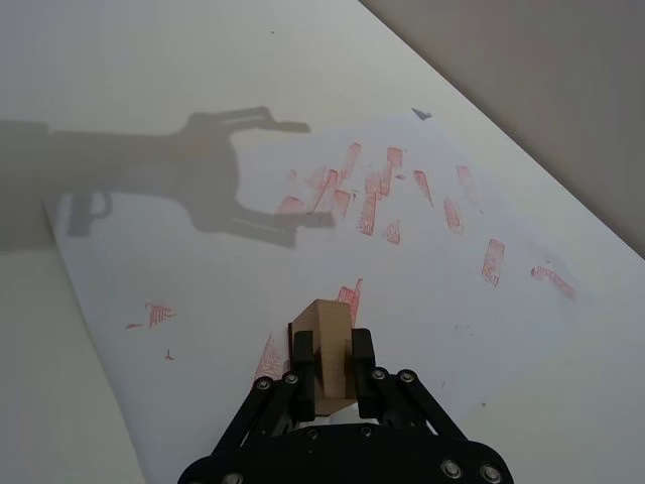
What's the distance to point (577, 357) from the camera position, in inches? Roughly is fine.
It's 10 inches away.

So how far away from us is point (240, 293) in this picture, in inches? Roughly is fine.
The depth is 8 inches.

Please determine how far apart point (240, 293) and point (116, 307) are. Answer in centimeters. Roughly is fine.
Straight line: 6 centimeters.

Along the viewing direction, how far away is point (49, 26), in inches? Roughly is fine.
Its depth is about 10 inches.

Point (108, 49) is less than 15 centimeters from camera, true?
No

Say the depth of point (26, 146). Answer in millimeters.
229 millimeters.

